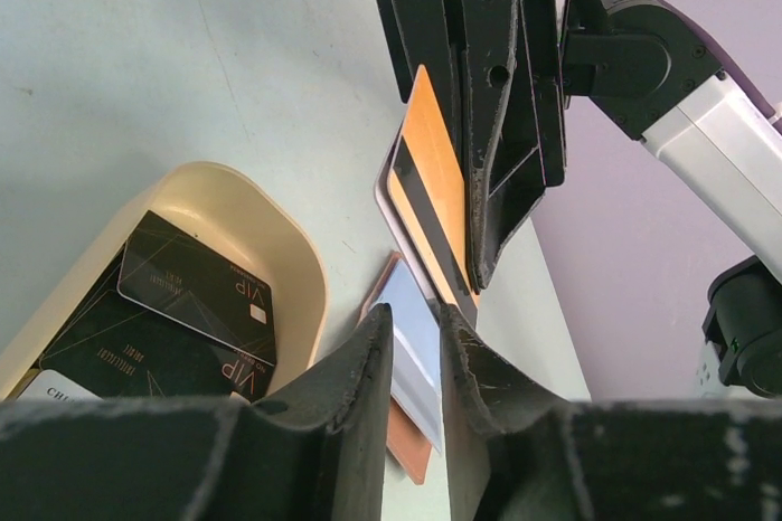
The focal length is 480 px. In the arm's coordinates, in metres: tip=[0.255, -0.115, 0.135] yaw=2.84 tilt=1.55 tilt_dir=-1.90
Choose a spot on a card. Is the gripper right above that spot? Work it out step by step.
Card: pixel (178, 277)
Going straight down, the gripper lands at: (198, 390)
Offset right in the picture ≈ -0.024 m
Offset up in the picture ≈ 0.044 m
Picture right, in the arm's axes = (cos(yaw), sin(yaw)) = (cos(2.84), sin(2.84)) = (-0.955, 0.297)
Picture up, in the arm's axes = (-sin(yaw), cos(yaw)) = (-0.297, -0.955)
Move = offset right × picture right + offset up × picture up = -0.024 × (-0.955, 0.297) + 0.044 × (-0.297, -0.955) = (0.010, -0.049) m
Goal = tip + move = (0.255, -0.115) + (0.010, -0.049) = (0.265, -0.164) m
Distance to move = √(0.010² + (-0.049)²) = 0.050 m
Lined up (within 0.02 m)? 0.050 ≥ 0.02, so no
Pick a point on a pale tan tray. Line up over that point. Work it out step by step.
Pale tan tray: pixel (205, 197)
Going straight down, the gripper lands at: (198, 390)
Offset right in the picture ≈ -0.027 m
Offset up in the picture ≈ 0.090 m
Picture right, in the arm's axes = (cos(yaw), sin(yaw)) = (cos(2.84), sin(2.84)) = (-0.955, 0.297)
Picture up, in the arm's axes = (-sin(yaw), cos(yaw)) = (-0.297, -0.955)
Move = offset right × picture right + offset up × picture up = -0.027 × (-0.955, 0.297) + 0.090 × (-0.297, -0.955) = (-0.001, -0.094) m
Goal = tip + move = (0.255, -0.115) + (-0.001, -0.094) = (0.254, -0.209) m
Distance to move = √((-0.001)² + (-0.094)²) = 0.094 m
Already lined up (within 0.02 m)? 0.094 ≥ 0.02, so no
